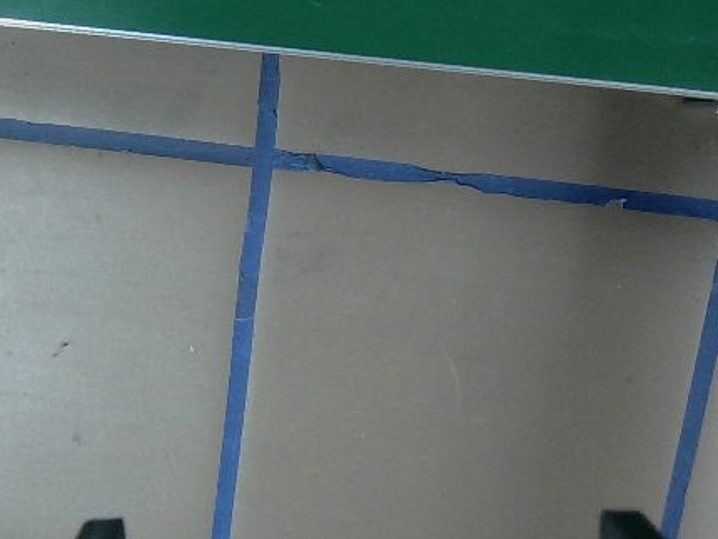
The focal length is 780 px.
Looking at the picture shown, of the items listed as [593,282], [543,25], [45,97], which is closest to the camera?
[543,25]

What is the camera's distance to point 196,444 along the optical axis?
41.4 centimetres

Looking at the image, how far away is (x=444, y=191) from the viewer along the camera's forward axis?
394 mm

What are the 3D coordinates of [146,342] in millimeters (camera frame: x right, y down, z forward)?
(-112, 39, 403)

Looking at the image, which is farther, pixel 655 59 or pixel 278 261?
pixel 278 261

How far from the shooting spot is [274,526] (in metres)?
0.423

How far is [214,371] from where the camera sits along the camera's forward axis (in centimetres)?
40.7

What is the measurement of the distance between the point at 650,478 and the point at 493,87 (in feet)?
0.725

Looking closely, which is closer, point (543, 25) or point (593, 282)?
point (543, 25)

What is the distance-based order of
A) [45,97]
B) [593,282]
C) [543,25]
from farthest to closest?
[593,282], [45,97], [543,25]

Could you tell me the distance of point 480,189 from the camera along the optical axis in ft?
1.294

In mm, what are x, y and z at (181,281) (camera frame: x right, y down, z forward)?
(-92, 6, 398)

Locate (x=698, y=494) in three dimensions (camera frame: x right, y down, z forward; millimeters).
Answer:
(179, 119, 427)

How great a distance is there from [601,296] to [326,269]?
141 millimetres

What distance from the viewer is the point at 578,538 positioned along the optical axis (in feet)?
1.408

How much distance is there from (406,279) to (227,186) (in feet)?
0.338

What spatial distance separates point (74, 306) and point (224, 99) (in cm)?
13.4

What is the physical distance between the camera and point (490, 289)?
40.4 centimetres

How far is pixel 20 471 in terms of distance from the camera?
41.4 cm

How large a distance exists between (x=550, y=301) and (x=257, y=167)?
0.537 feet

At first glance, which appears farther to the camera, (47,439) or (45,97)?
(47,439)

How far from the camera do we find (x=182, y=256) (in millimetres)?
396

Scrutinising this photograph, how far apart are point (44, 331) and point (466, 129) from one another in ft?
0.795
